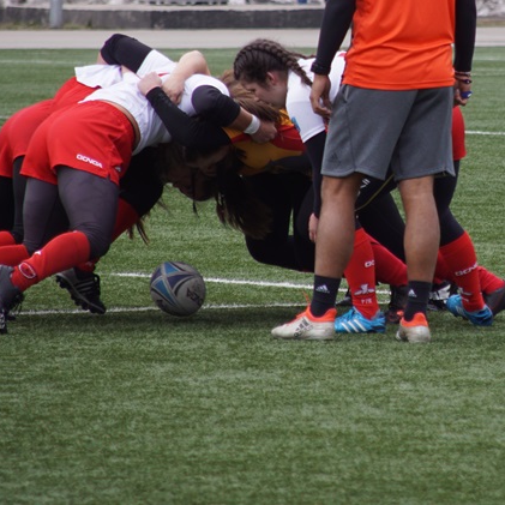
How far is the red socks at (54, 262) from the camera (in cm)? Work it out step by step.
Opposite edges: (10, 277), (89, 241)
True size ≈ 29.8 cm
Apparent size = √((89 − 10)² + (277 − 241)²) = 87 px
Focal length ≈ 8940 px
Depth = focal length × true size ÷ apparent size = 8940 × 29.8 ÷ 87 = 3062.2 cm
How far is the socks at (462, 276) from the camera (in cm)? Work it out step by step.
Opposite edges: (453, 240), (482, 308)
True size ≈ 26.1 cm
Apparent size = √((482 − 453)² + (308 − 240)²) = 74 px
Depth = focal length × true size ÷ apparent size = 8940 × 26.1 ÷ 74 = 3153.2 cm
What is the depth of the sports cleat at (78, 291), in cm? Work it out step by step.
Opposite edges: (55, 281), (100, 281)
True size ≈ 16.5 cm
Apparent size = 100 − 55 = 45 px
Depth = focal length × true size ÷ apparent size = 8940 × 16.5 ÷ 45 = 3278.0 cm
